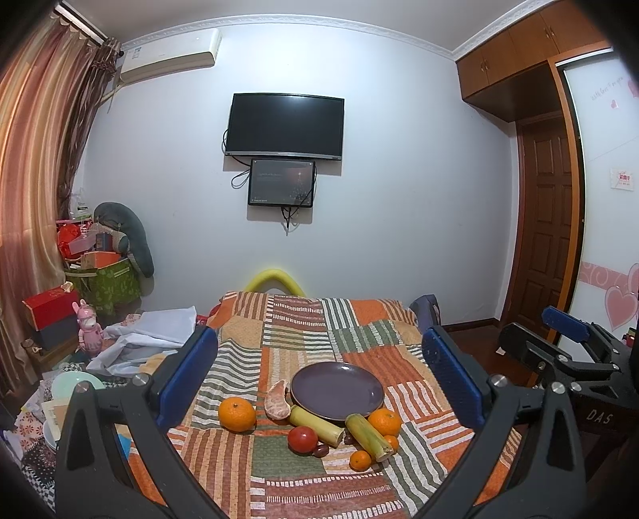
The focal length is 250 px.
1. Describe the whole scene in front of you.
You are facing a patchwork-covered surface holding a dark purple plate, several orange fruits, a round red item and some pale green stalk-like pieces. Behind it, a black screen and a smaller dark panel are mounted on a pale wall, with an air conditioner up high on the left. Curtains and a pile of belongings, including a pink toy, are on the left, while a wooden door and cupboards are on the right.
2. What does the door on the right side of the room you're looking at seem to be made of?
Dark brown wood
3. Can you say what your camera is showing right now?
It shows a room where fruit and vegetables lie around a plate on a patchwork cover, with black and blue robot arms reaching in from the sides.
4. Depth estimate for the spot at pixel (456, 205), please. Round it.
Close to 5 feet.
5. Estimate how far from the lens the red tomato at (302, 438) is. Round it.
Approximately 1 foot.
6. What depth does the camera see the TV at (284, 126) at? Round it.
The depth is 4 feet.
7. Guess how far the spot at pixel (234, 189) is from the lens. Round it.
About 5 feet.
